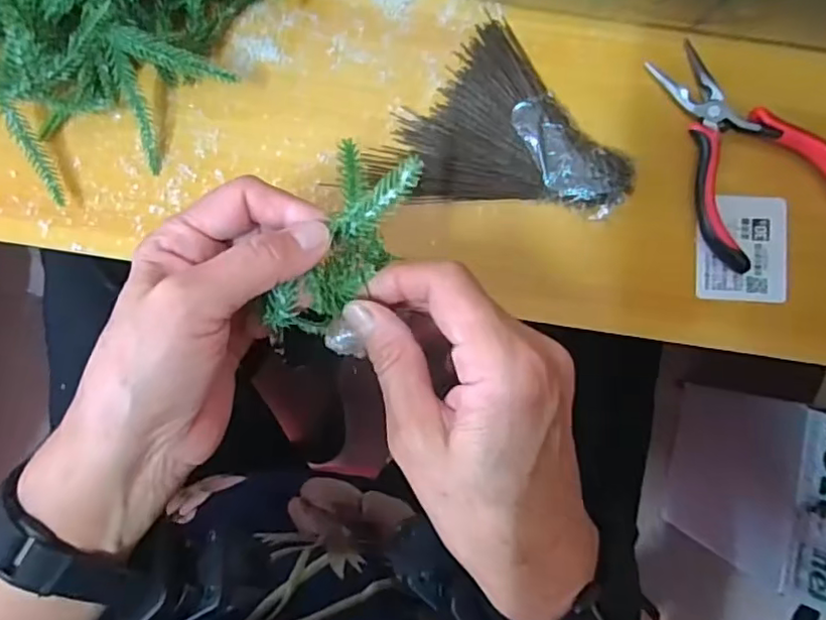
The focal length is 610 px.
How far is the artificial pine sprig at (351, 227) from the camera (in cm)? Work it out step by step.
Endpoints: (412, 155), (321, 336)
Physical size ~ 7.9 cm
Size in pixels = sqrt((412 - 321)**2 + (336 - 155)**2) = 203 px
Distance = focal length * physical size / size in pixels = 610 * 7.9 / 203 = 23.7 cm
